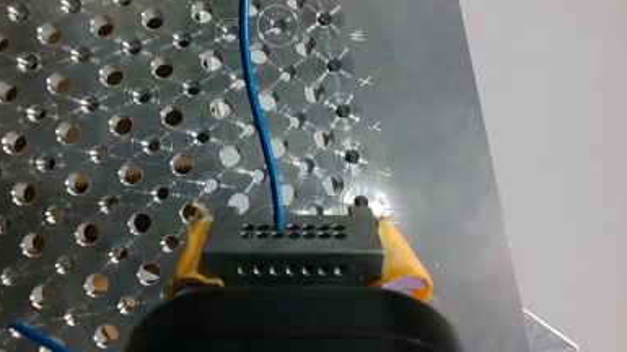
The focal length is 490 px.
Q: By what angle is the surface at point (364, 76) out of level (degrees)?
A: 0 deg
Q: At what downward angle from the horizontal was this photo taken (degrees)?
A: 78 deg
